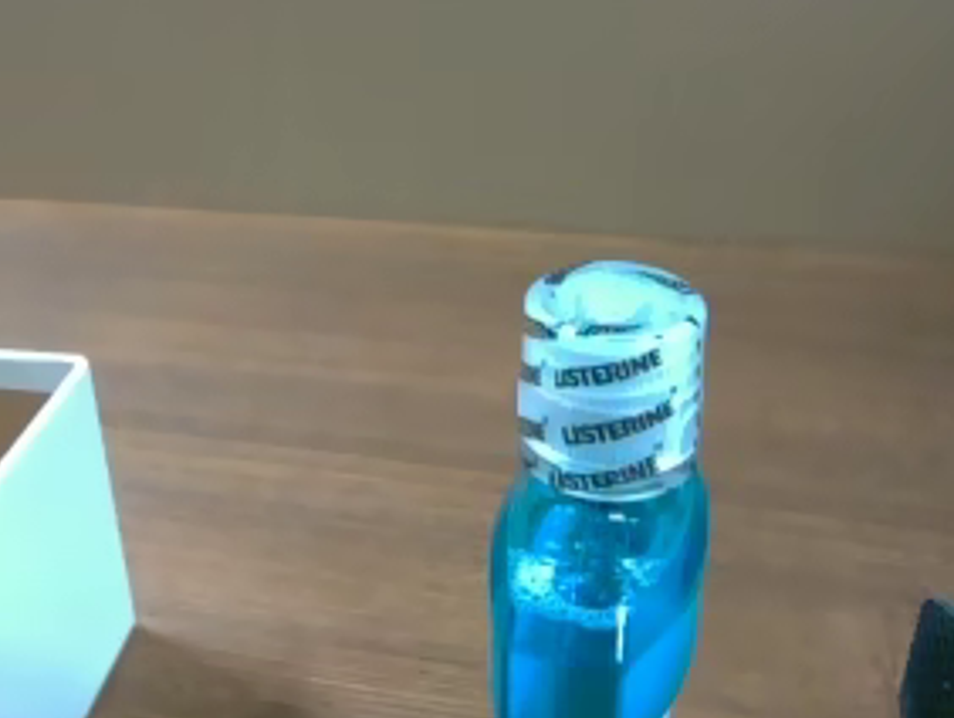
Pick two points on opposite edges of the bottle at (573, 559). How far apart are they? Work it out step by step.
Physical size ≈ 3.8 cm
Edge pixels: (492, 552), (700, 571)
Size in the image = √((700 − 492)² + (571 − 552)²) = 209 px
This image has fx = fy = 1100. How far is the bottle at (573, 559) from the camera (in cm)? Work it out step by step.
Distance from the camera = focal length × physical size / size in the image = 1100 × 3.8 / 209 = 20.0 cm
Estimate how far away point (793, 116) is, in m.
0.573
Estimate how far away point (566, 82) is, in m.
0.590
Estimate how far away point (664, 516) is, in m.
0.189
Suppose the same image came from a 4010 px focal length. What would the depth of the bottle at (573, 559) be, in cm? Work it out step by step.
Distance from the camera = focal length × physical size / size in the image = 4010 × 3.8 / 209 = 72.9 cm
